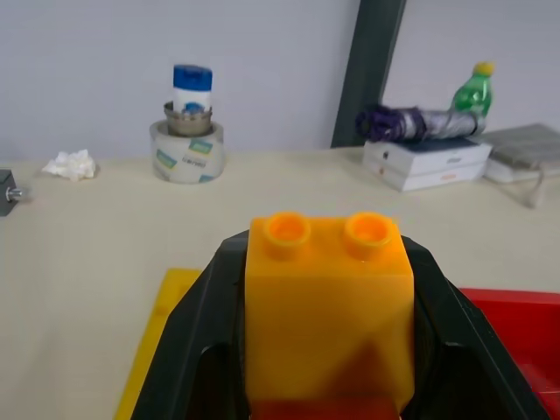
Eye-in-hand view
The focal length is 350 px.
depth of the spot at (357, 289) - 6.5 cm
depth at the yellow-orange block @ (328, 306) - 6.6 cm
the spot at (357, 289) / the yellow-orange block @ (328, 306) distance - 0.6 cm
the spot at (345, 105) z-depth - 90.2 cm
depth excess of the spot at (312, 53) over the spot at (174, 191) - 42.8 cm
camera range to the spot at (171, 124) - 41.4 cm
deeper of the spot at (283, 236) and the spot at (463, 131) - the spot at (463, 131)
